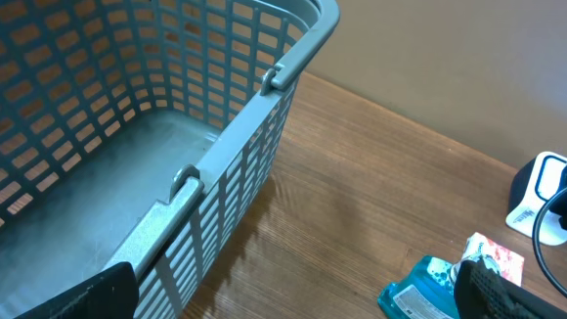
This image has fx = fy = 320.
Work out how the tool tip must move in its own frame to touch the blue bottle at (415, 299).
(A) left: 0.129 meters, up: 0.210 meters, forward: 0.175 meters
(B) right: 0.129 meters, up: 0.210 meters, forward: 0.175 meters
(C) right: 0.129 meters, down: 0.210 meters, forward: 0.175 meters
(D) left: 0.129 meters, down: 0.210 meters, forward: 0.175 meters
(C)
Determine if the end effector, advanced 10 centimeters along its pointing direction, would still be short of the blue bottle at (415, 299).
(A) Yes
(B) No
(A)
